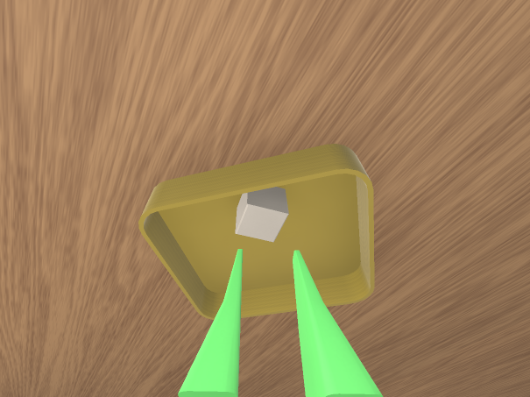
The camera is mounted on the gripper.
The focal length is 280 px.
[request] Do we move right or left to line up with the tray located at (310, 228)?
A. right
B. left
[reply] A
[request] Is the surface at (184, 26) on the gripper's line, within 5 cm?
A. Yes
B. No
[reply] B
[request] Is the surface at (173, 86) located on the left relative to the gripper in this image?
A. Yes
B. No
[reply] A
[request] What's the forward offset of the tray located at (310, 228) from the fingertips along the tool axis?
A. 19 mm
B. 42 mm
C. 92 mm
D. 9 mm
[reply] B
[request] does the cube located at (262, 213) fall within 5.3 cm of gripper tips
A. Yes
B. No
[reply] A
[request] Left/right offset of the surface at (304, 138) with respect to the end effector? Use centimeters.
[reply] Right by 1.9 cm.
